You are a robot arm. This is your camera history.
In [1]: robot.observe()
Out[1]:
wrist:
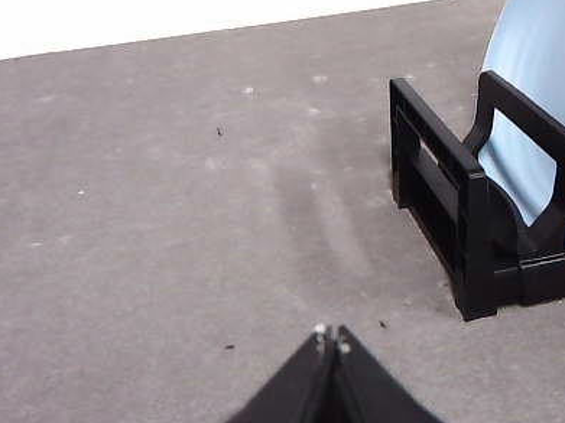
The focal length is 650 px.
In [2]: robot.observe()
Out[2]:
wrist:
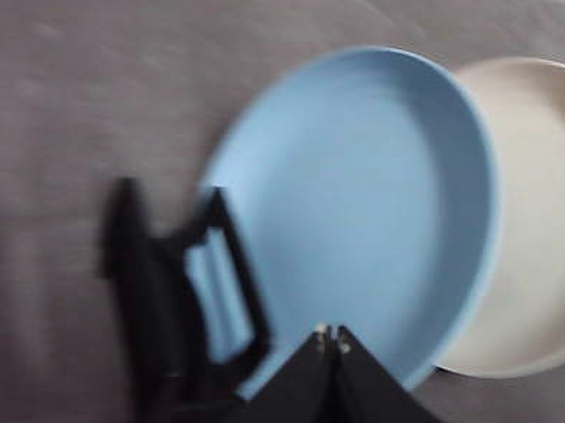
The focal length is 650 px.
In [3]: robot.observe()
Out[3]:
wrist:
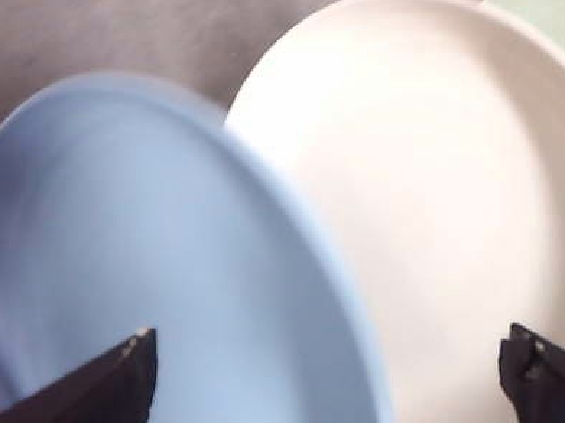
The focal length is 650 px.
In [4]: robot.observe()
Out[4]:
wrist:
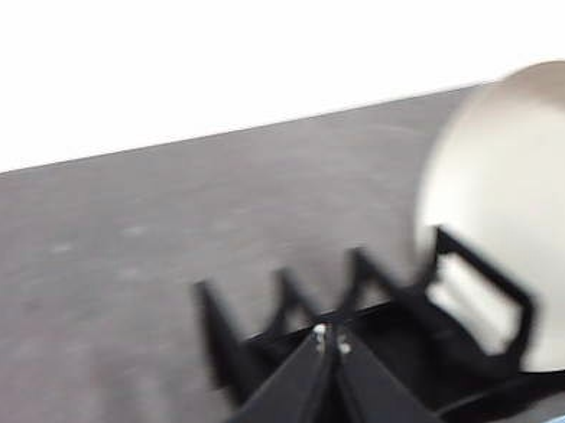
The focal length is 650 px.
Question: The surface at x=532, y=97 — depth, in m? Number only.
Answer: 0.440

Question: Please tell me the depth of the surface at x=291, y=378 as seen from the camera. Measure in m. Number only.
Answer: 0.105

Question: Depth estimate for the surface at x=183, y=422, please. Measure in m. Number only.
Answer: 0.408

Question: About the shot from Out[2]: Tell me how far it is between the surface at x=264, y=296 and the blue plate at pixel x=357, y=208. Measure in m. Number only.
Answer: 0.077

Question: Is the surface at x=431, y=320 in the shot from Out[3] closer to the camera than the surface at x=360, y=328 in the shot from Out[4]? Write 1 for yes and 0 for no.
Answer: 1

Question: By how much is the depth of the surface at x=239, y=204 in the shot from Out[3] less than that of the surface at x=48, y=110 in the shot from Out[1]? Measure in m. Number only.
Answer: 0.389

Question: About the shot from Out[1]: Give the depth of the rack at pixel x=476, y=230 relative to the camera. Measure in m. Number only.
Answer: 0.278

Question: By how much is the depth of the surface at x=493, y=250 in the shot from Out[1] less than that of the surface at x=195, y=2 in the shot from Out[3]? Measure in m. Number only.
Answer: 0.116

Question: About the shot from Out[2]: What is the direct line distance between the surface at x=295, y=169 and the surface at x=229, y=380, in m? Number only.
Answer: 0.131

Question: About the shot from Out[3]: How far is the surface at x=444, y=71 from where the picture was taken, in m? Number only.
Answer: 0.272

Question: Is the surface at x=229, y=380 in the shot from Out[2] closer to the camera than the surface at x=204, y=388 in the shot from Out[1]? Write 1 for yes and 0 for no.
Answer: 0

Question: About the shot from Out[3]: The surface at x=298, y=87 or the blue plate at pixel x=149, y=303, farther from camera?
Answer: surface at x=298, y=87

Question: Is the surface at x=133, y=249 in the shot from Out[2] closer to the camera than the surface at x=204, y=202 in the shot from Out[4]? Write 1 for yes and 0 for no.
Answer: 1

